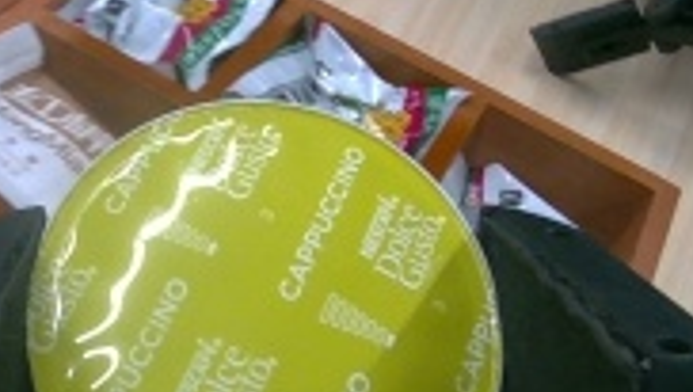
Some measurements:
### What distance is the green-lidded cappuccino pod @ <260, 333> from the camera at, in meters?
It's about 0.086 meters away.

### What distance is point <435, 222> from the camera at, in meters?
It's about 0.094 meters away.

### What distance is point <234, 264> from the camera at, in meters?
It's about 0.088 meters away.

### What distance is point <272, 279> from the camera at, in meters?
It's about 0.088 meters away.

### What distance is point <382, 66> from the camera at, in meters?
It's about 0.273 meters away.

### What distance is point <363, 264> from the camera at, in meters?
It's about 0.091 meters away.

